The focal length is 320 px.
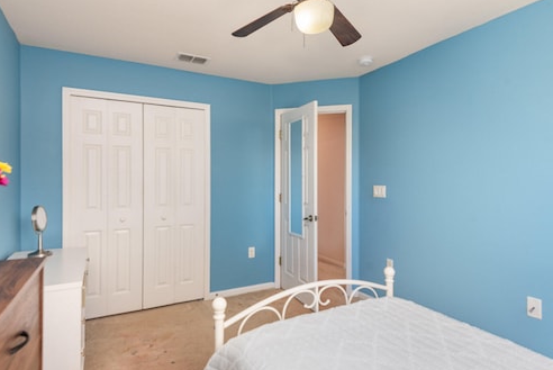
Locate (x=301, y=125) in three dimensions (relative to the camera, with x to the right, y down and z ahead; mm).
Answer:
(266, -623, 3353)

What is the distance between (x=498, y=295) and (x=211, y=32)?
2779 mm

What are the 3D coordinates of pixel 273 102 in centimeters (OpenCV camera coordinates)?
(-3, -96, 377)

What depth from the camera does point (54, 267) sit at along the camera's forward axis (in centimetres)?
217

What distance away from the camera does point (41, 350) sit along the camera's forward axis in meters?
1.17

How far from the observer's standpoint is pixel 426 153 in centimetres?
271

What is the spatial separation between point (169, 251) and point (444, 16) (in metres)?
3.09

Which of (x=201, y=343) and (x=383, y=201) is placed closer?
(x=201, y=343)

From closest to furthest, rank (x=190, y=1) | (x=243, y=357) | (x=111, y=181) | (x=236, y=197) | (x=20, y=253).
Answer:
(x=243, y=357)
(x=190, y=1)
(x=20, y=253)
(x=111, y=181)
(x=236, y=197)

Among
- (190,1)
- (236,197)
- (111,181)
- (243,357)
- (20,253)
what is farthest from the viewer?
(236,197)

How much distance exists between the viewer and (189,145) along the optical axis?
337 cm

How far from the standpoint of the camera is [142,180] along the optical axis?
10.4ft

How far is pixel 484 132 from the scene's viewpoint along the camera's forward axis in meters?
2.27

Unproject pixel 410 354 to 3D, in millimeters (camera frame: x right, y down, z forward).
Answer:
(526, 662, 1253)

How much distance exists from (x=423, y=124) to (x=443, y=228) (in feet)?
2.94

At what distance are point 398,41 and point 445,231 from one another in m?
1.57

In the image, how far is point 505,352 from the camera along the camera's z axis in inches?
49.4

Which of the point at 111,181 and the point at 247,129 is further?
the point at 247,129

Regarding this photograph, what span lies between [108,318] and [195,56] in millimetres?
2530

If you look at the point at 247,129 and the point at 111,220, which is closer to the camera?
the point at 111,220

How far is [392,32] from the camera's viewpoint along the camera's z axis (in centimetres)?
240

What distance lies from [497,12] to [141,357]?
3.45 m

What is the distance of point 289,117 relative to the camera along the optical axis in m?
3.52
